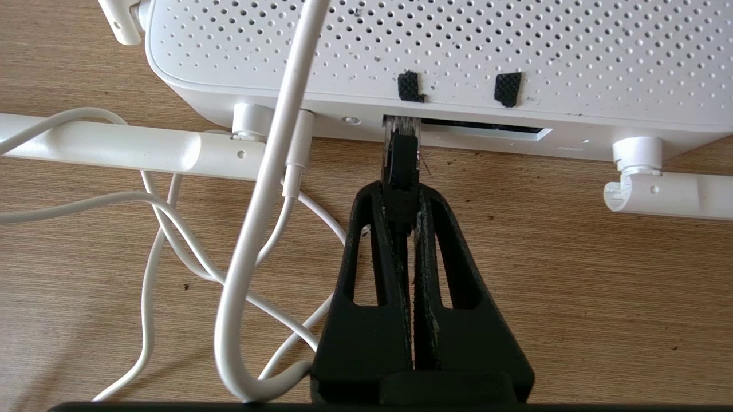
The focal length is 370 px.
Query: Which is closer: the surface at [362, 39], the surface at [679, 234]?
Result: The closer one is the surface at [362, 39].
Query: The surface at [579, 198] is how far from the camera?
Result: 6.1 inches or so.
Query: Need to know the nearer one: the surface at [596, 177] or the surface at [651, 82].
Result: That's the surface at [651, 82].
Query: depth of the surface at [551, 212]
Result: About 6.1 inches from the camera.
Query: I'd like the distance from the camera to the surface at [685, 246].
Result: It's about 6.0 inches away.
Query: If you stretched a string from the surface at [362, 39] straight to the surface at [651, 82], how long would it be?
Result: Somewhere around 3.8 inches.
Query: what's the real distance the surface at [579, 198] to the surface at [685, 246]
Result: About 1.9 inches, straight-line.
